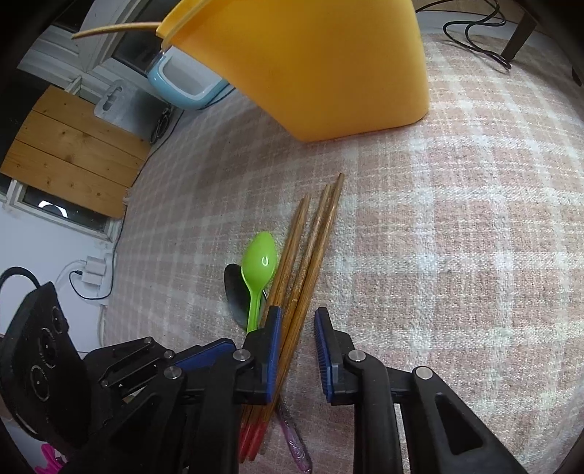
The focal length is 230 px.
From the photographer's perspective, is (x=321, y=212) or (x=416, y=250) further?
(x=321, y=212)

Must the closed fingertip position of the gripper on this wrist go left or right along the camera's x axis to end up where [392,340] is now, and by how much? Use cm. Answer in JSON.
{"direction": "right", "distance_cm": 5.0}

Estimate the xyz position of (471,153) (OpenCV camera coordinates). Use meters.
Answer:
(0.111, -0.063, 0.097)

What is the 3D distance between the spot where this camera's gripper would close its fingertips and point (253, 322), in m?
0.035

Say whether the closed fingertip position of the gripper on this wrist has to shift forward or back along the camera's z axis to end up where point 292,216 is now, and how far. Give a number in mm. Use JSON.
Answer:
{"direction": "forward", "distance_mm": 29}

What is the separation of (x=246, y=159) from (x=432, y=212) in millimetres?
174

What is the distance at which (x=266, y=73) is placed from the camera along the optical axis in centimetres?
9.5

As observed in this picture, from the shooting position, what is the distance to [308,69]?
0.089 metres

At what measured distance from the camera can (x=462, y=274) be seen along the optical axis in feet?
0.301

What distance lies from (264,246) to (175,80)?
35.4 centimetres

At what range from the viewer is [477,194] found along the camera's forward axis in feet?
0.306

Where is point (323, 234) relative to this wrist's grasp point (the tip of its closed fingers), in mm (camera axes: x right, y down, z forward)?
(17, -48, 8)

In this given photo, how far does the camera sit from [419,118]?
0.116 m

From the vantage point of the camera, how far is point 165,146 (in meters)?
0.399

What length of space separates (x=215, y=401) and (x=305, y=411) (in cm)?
8.9

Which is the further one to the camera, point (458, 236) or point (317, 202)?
point (317, 202)

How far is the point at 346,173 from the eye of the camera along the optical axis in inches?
5.63

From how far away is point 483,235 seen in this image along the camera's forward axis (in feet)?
0.289

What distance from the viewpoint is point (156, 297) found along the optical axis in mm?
244

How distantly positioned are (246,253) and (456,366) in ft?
0.489

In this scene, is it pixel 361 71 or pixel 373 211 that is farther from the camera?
pixel 373 211

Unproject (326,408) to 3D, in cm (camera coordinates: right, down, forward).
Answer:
(2.0, 9.4, 11.0)

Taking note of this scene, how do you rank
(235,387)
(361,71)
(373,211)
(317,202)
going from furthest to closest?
(317,202) > (373,211) > (361,71) > (235,387)

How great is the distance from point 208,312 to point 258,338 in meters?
0.109

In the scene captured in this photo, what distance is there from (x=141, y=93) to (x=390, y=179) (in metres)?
0.750

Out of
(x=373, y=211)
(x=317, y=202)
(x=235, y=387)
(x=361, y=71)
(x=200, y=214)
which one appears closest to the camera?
(x=235, y=387)

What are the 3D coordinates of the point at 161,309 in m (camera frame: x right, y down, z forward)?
(-0.161, 0.068, 0.231)
